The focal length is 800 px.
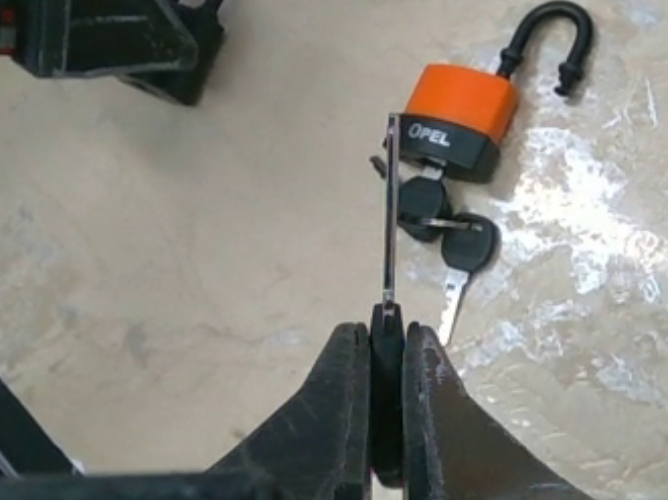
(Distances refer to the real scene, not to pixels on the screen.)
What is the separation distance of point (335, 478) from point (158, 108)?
0.397m

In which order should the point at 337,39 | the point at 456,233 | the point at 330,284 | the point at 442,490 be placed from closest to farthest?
the point at 442,490, the point at 456,233, the point at 330,284, the point at 337,39

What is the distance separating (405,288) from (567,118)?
0.312ft

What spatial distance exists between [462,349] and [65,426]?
22.7 cm

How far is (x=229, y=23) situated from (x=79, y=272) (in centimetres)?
15.9

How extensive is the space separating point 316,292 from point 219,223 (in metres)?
0.073

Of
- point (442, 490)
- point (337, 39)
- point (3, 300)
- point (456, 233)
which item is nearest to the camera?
point (442, 490)

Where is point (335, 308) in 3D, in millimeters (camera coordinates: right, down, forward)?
(1, 26, 349)

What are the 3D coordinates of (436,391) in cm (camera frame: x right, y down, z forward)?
(1.4, 1.9, 10.5)

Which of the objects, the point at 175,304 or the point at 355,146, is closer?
the point at 355,146

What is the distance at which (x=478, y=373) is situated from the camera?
30.4 cm

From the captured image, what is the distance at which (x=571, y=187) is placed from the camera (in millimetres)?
302

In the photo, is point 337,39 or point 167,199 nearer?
point 337,39

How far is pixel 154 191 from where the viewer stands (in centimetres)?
43.3

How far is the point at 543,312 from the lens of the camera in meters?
0.295

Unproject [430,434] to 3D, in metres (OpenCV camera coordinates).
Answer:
(0.011, 0.021, 0.091)

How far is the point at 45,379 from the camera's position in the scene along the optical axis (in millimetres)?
443

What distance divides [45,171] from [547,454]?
348mm

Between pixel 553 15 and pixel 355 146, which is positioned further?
pixel 355 146

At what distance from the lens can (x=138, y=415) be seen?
39.7cm

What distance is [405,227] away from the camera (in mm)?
323

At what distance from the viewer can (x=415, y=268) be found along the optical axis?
0.331 metres

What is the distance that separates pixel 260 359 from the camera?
1.196ft
